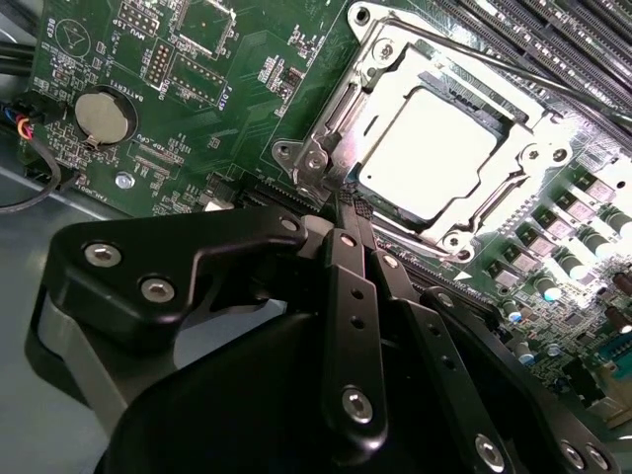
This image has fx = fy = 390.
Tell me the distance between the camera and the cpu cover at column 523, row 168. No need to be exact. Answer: 151 millimeters, roughly.
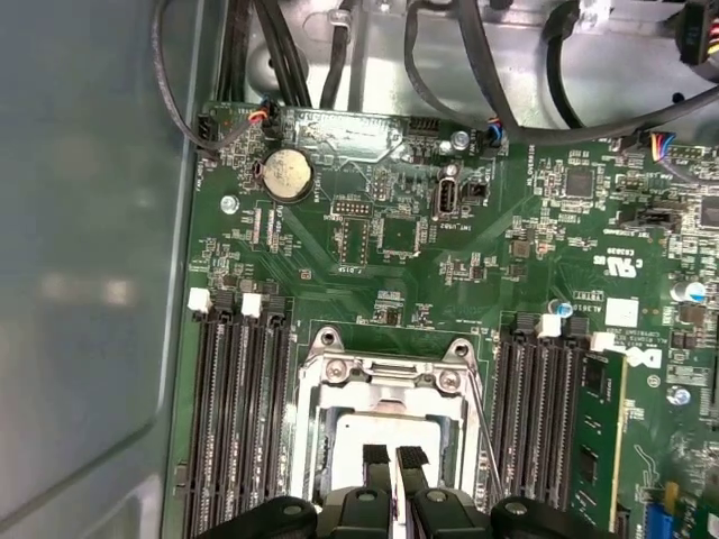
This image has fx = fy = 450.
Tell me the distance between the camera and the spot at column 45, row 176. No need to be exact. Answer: 106 millimeters, roughly.
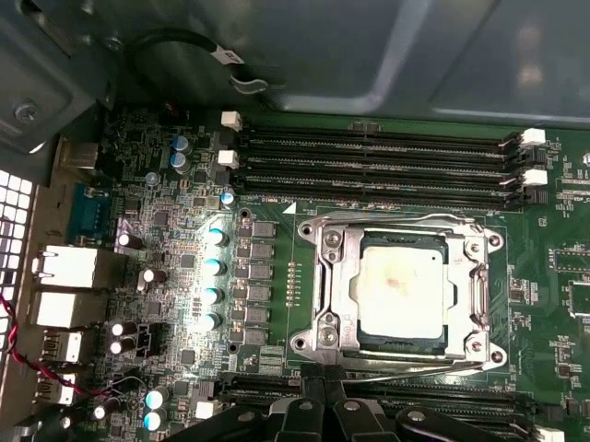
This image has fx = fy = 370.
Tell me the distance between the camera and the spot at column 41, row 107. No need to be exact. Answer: 128 millimeters, roughly.
